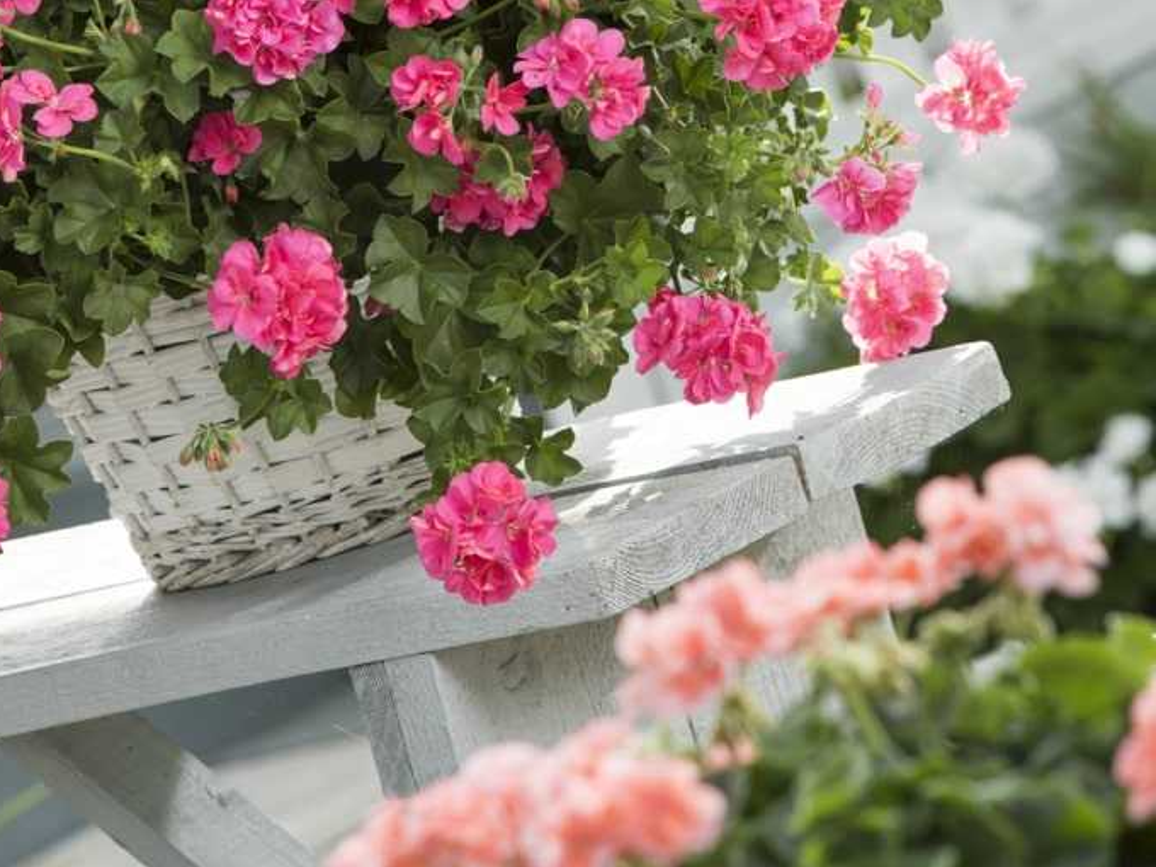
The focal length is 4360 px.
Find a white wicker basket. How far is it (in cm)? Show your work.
Position in the image: (255, 481)
Edge pixels: (53, 393), (405, 527)
Span in the image = sqrt((405 - 53)^2 + (527 - 393)^2) = 377 px
Real span: about 19.2 cm
Distance = focal length * real span / span in the image = 4360 * 19.2 / 377 = 222.0 cm
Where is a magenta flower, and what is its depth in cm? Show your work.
Position in the image: (485, 534)
Edge pixels: (425, 570), (548, 500)
Span in the image = sqrt((548 - 425)^2 + (570 - 500)^2) = 142 px
Real span: about 6.7 cm
Distance = focal length * real span / span in the image = 4360 * 6.7 / 142 = 205.7 cm
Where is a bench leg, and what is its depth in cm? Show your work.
Position in the image: (483, 699)
Edge pixels: (368, 733), (614, 662)
Span in the image = sqrt((614 - 368)^2 + (733 - 662)^2) = 256 px
Real span: about 12.8 cm
Distance = focal length * real span / span in the image = 4360 * 12.8 / 256 = 218.0 cm
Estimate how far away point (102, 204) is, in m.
2.104
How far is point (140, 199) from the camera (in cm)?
210.6
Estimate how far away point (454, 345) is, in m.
2.126
